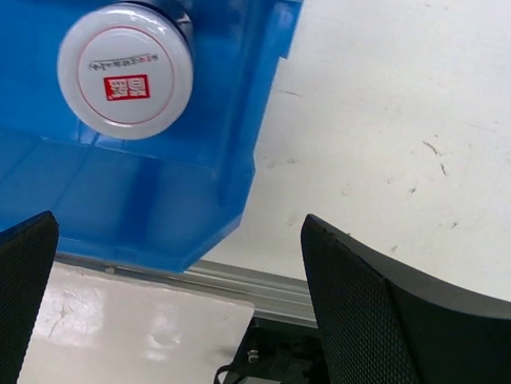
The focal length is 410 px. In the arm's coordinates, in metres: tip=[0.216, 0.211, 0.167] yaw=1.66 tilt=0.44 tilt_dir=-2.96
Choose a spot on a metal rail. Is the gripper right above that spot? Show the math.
Metal rail: pixel (280, 287)
Where the gripper would land: (197, 104)
Error right in the picture ≈ 0.075 m
Error up in the picture ≈ -0.168 m
Picture right, in the arm's axes = (cos(yaw), sin(yaw)) = (cos(1.66), sin(1.66)) = (-0.089, 0.996)
Picture up, in the arm's axes = (-sin(yaw), cos(yaw)) = (-0.996, -0.089)
Move = error right · picture right + error up · picture up = 0.075 · (-0.089, 0.996) + (-0.168) · (-0.996, -0.089) = (0.161, 0.090) m
New position = tip + move = (0.216, 0.211) + (0.161, 0.090) = (0.377, 0.301) m
Distance to move = √(0.161² + 0.090²) = 0.184 m
Lined up (within 0.02 m)? 0.184 ≥ 0.02, so no
